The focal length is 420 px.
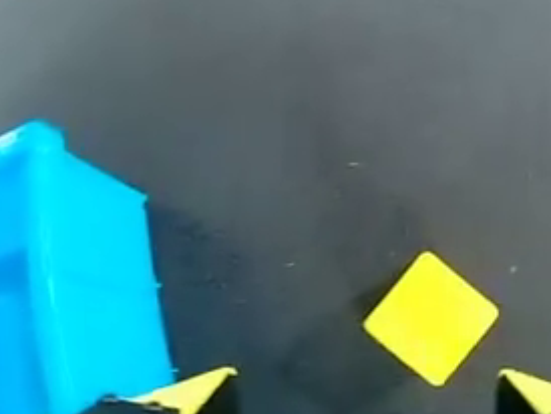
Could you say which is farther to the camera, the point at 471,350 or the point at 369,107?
the point at 369,107

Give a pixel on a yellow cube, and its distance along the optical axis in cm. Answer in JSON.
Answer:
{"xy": [431, 316], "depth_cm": 11.2}

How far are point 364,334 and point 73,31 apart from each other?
0.231 meters

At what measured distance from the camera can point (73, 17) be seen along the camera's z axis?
8.83 inches

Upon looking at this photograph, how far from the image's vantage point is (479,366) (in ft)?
0.434

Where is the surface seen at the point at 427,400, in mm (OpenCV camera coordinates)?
(52, 71, 134)

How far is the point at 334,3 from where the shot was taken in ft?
0.595

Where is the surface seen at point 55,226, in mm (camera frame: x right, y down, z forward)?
(-62, 5, 107)

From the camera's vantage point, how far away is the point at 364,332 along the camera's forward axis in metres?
0.146

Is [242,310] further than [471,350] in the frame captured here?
Yes

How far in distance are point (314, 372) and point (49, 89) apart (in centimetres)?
20.4

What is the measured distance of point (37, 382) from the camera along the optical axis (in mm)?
171

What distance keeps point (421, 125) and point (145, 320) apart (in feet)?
0.426

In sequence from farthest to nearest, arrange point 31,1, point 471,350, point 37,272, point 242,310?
point 31,1
point 242,310
point 471,350
point 37,272

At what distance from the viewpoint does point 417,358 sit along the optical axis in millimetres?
110

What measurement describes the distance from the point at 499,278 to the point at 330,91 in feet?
0.330

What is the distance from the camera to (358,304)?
14.8 cm

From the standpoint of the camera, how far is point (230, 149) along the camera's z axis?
17.5 cm
